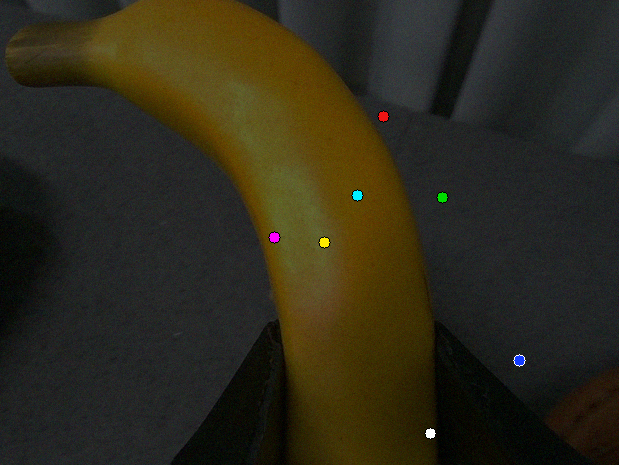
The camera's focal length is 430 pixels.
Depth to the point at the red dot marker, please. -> 39.5 cm
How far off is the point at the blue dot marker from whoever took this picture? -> 27.5 cm
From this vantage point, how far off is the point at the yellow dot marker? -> 8.0 cm
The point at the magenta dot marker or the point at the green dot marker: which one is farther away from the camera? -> The point at the green dot marker
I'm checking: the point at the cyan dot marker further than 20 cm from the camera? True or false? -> False
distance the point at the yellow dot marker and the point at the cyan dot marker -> 1.1 cm
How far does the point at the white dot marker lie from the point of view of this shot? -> 8.2 cm
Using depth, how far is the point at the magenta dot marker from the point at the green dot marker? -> 28.9 cm
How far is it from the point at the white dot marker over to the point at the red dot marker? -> 34.8 cm
